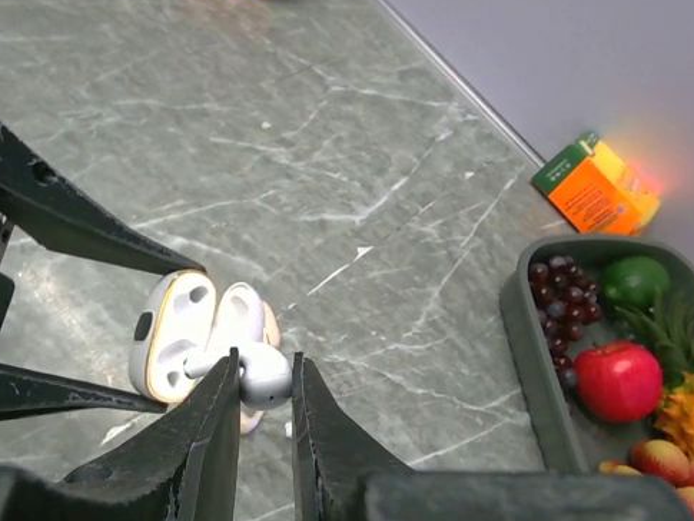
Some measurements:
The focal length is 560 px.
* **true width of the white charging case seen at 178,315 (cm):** 3.0
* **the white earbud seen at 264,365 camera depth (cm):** 14.8
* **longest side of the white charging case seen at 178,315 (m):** 0.051
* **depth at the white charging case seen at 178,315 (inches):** 8.7
